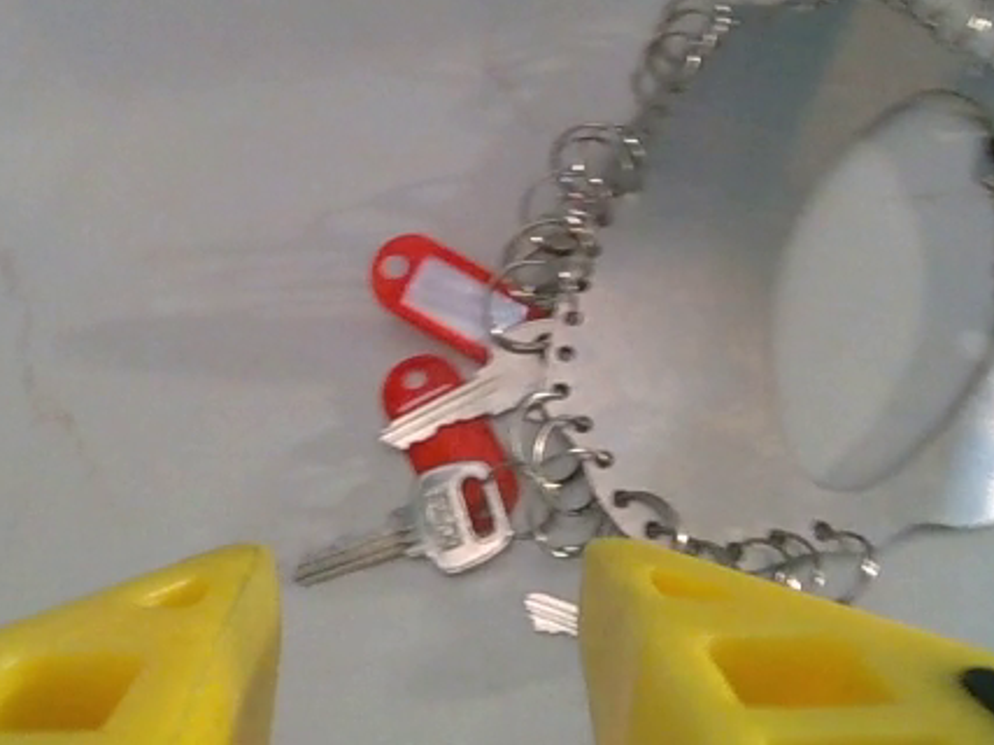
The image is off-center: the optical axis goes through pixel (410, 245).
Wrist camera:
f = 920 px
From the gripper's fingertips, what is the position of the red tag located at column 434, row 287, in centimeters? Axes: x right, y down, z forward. (0.5, -2.4, 14.9)
